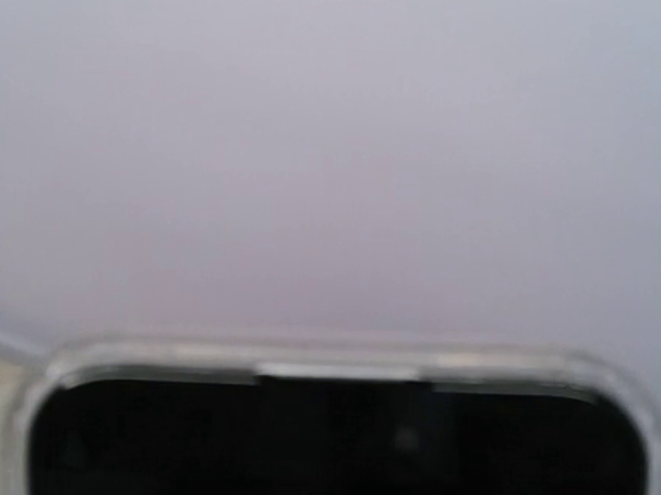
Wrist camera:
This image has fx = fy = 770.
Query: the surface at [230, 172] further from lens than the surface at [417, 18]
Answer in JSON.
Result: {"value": true}
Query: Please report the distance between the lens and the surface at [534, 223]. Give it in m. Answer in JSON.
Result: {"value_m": 0.481}
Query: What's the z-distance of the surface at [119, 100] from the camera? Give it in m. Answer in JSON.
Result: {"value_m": 0.511}
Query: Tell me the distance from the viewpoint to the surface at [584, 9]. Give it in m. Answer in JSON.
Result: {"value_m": 0.416}
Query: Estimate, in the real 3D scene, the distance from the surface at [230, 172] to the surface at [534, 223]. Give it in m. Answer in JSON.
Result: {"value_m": 0.201}
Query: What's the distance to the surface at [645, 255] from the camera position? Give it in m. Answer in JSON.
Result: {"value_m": 0.472}
